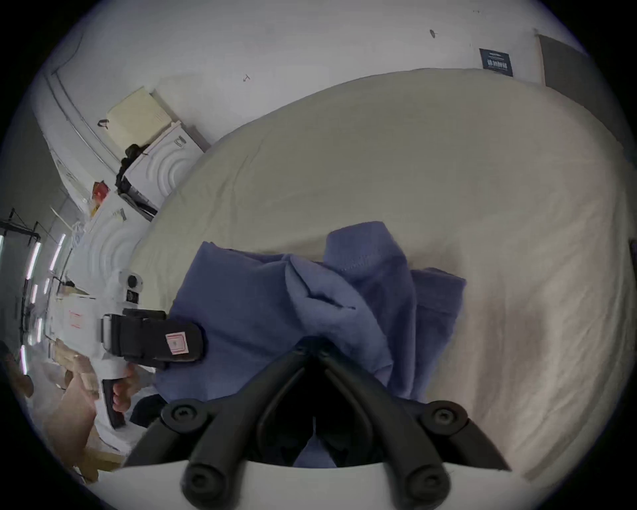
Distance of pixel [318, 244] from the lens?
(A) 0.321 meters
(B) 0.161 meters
B
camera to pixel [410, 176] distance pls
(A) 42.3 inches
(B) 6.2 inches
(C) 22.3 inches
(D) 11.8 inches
B
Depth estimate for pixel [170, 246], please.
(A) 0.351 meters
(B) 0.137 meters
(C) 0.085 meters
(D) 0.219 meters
A
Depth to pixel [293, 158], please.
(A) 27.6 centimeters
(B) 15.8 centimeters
A
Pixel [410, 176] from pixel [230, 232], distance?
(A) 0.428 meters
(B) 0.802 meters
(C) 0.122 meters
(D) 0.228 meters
D
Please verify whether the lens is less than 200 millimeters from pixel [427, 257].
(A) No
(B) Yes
B
